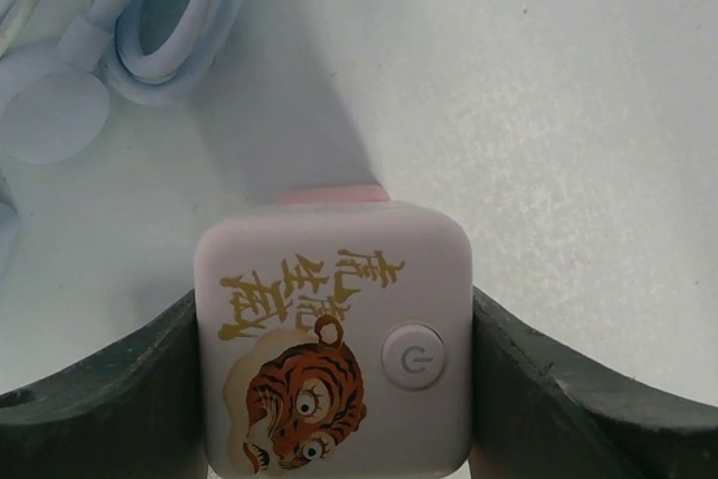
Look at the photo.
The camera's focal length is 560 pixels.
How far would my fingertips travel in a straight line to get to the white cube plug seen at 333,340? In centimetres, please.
4.0 cm.
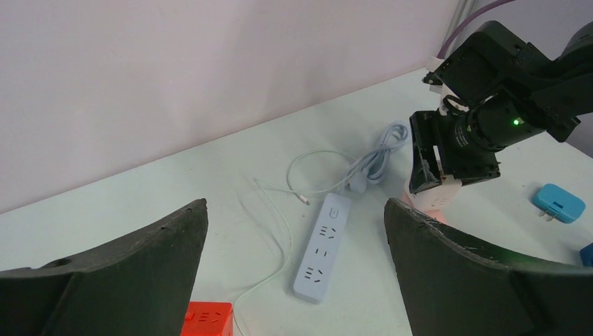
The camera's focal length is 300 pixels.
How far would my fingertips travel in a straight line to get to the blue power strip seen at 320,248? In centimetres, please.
31.0 cm.
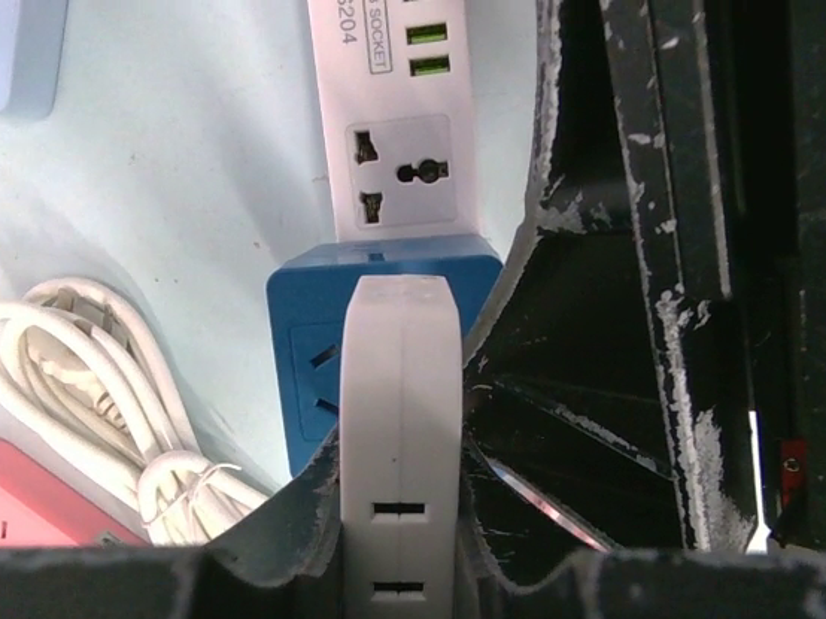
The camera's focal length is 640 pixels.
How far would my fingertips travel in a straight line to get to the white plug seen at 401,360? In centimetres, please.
6.0 cm.
